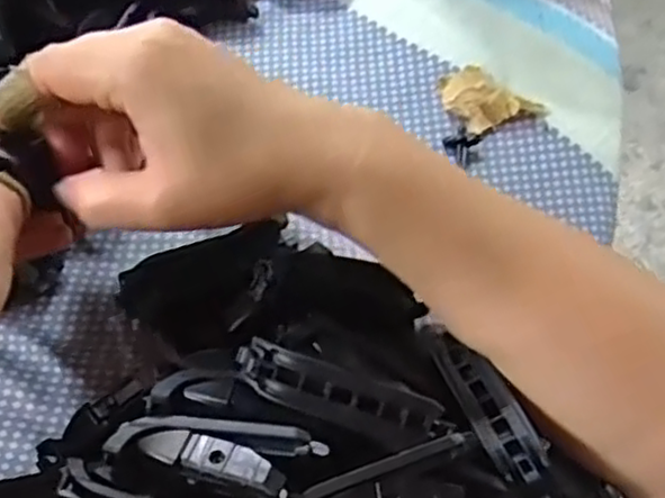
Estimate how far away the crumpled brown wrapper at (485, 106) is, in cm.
38.7
